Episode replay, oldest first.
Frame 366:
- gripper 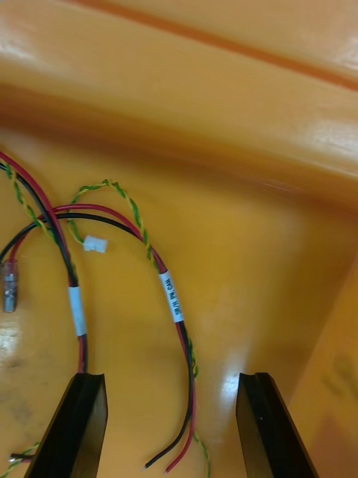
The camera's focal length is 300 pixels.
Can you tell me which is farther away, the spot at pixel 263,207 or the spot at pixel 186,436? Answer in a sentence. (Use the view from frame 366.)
The spot at pixel 186,436 is deeper.
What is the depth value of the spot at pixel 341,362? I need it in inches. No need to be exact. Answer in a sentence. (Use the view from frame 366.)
It's about 5 inches away.
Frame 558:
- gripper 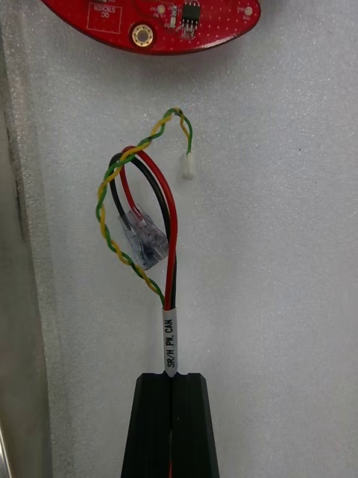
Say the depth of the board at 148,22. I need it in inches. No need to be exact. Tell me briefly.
Roughly 3 inches.
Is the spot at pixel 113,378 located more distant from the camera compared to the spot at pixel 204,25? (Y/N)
Y
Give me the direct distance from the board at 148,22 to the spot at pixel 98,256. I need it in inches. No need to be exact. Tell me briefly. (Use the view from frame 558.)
Best guess: 3 inches.
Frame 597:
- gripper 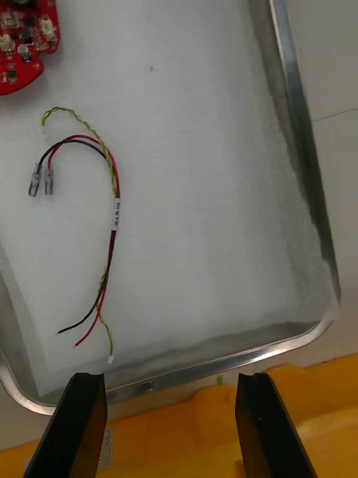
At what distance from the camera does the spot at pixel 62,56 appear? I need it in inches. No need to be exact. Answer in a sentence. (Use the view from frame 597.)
The spot at pixel 62,56 sits about 8 inches away.
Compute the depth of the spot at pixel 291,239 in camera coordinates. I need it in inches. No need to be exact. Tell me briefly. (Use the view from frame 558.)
About 5 inches.
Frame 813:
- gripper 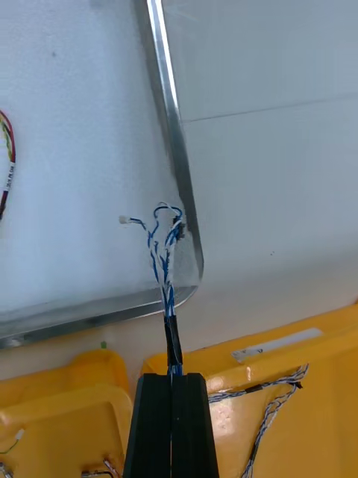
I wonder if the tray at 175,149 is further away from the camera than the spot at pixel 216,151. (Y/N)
N
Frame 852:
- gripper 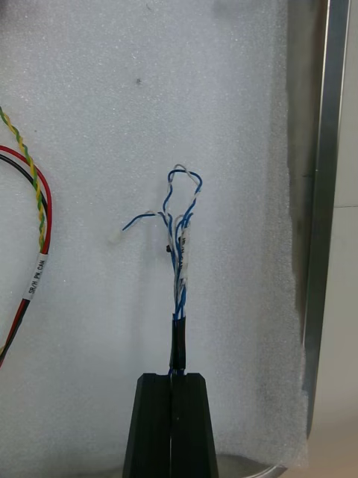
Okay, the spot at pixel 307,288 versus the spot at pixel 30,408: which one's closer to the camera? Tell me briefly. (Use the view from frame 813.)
The spot at pixel 30,408, I think.
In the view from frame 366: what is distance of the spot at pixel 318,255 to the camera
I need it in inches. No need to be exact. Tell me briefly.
Roughly 5 inches.
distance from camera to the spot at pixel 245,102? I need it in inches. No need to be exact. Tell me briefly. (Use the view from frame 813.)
11 inches or so.
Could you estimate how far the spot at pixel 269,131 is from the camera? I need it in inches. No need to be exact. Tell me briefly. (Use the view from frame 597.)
8 inches or so.
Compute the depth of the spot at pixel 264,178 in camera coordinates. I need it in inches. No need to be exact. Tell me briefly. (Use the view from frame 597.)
Somewhere near 9 inches.
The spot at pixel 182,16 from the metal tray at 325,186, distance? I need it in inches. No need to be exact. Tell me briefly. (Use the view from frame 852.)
Roughly 4 inches.
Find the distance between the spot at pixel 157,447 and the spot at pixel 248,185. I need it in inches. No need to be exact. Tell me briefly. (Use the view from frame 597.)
Best guess: 8 inches.
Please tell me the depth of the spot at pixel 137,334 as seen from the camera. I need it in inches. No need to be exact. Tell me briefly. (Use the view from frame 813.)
11 inches or so.
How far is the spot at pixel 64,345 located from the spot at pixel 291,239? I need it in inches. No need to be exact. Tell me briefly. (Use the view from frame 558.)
About 4 inches apart.
